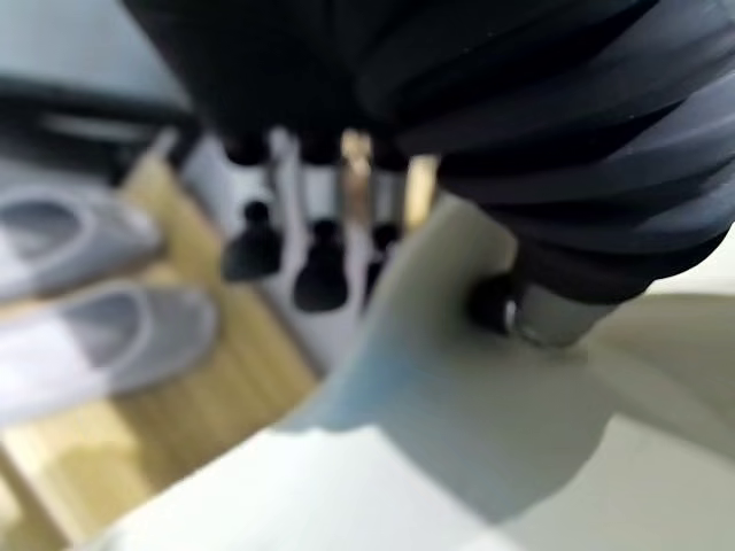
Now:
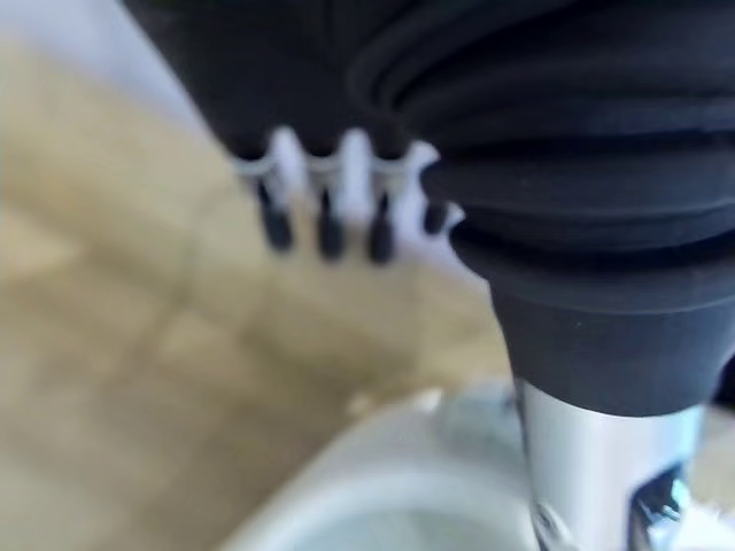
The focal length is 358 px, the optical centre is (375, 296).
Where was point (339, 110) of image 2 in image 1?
on the gripper
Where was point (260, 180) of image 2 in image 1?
on the gripper
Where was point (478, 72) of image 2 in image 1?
on the gripper
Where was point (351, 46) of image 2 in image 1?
on the gripper
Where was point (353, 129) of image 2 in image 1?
on the gripper
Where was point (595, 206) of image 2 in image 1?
on the gripper
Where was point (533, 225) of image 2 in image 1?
on the gripper
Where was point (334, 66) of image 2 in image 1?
on the gripper
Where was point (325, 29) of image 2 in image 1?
on the gripper
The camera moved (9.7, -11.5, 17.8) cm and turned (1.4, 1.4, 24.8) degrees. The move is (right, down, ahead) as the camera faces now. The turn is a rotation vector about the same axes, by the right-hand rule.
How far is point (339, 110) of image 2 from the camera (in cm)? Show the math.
Same point in image 1: it moves with the camera, so can't triangulate
Depth ≈ 9.4 cm
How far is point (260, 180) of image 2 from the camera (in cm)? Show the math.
Same point in image 1: it moves with the camera, so can't triangulate
Depth ≈ 12.6 cm
